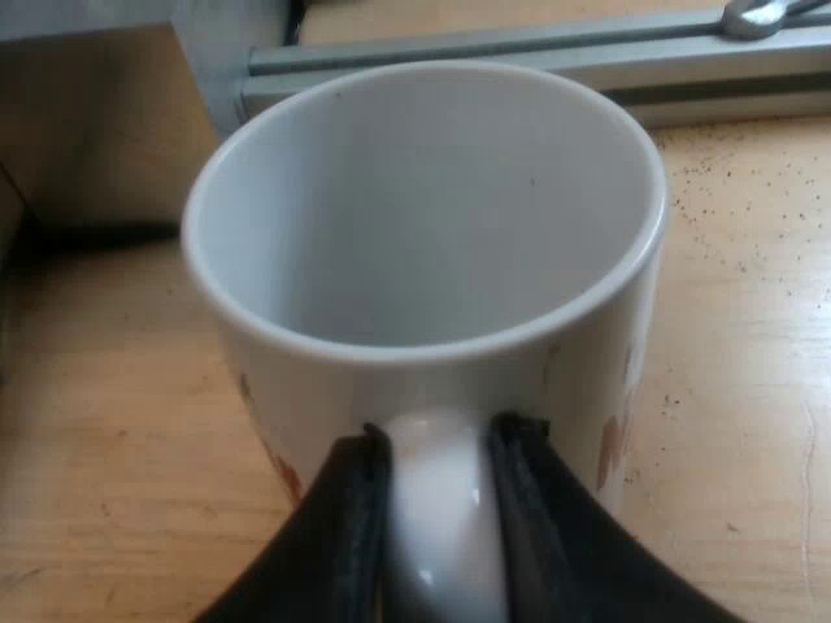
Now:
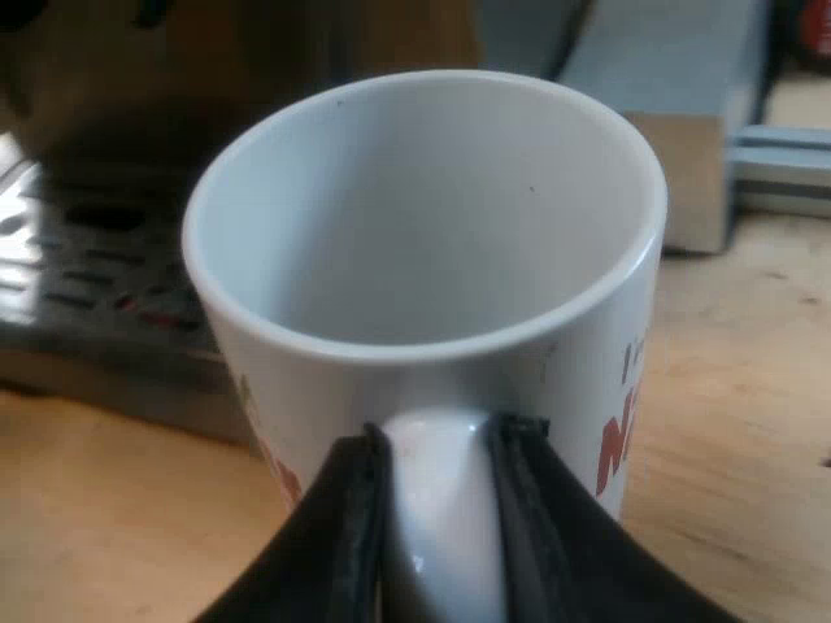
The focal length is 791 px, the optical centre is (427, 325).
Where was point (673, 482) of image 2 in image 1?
[201, 536]
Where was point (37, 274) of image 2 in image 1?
out of view
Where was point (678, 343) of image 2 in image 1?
[202, 342]
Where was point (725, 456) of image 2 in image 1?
[266, 478]
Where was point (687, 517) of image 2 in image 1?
[221, 582]
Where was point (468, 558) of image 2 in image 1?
moved
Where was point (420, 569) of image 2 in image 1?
moved
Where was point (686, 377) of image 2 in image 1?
[213, 384]
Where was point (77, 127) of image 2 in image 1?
out of view
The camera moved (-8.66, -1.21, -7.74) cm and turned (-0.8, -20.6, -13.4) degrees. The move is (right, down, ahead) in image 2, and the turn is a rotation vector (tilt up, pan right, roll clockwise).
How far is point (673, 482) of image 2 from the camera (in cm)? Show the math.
Same point in image 1: (201, 536)
Lens distortion: small
Corrected for the turn = (201, 536) rotated by (0.8, 20.6, 13.4) degrees = (450, 492)
Shift in x = 450 − 673 = -223 px
Pixels from centre = 450 − 427 = 23 px
Depth = (focal length × move right − pixels from centre × move ahead) / shift = (791 × (-8.66) − 23 × (-7.74)) / (-223) = (-6850.06 − (-178.02)) / (-223) = -6672.04 / (-223) = 29.9 cm
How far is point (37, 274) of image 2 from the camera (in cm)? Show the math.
Same point in image 1: out of view, so can't triangulate
Depth by eye ≈ 40.4 cm
